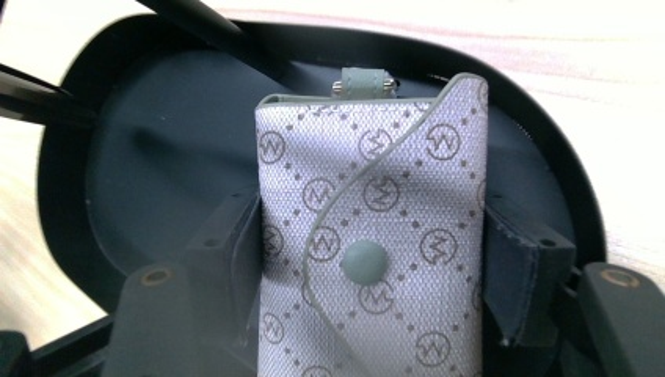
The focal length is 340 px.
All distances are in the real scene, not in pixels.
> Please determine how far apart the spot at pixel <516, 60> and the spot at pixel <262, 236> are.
0.111 metres
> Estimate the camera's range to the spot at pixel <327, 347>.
0.083 metres
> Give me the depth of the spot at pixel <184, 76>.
0.203 metres
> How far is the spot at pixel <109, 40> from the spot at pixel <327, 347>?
0.219 metres
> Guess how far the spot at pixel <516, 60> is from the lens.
0.125 metres
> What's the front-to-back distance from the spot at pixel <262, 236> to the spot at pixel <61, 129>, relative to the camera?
0.134 metres
